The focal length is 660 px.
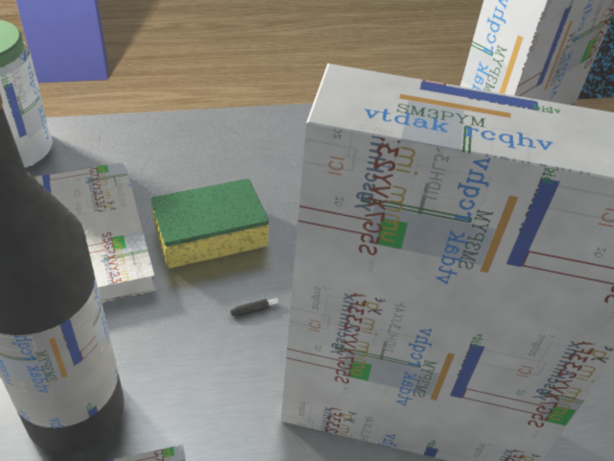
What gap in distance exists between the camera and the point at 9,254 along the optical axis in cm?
35.1

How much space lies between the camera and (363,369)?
449 mm

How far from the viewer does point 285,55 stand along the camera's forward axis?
2.261 metres

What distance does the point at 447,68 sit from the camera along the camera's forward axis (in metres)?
2.271

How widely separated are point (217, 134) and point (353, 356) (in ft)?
1.341

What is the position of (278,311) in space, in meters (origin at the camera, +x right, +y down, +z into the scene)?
(-0.026, 0.073, 0.599)

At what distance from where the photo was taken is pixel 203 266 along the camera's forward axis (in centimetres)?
63.0

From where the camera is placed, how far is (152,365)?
1.804ft

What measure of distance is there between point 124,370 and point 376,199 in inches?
12.03

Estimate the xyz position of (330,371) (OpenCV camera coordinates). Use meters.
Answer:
(0.016, 0.097, 0.459)

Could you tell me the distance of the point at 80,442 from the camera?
0.484 metres

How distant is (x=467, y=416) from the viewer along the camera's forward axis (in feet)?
1.515

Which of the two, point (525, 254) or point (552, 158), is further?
point (525, 254)

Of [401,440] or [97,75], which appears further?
[97,75]

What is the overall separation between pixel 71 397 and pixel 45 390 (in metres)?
0.020

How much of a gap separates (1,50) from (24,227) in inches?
13.57
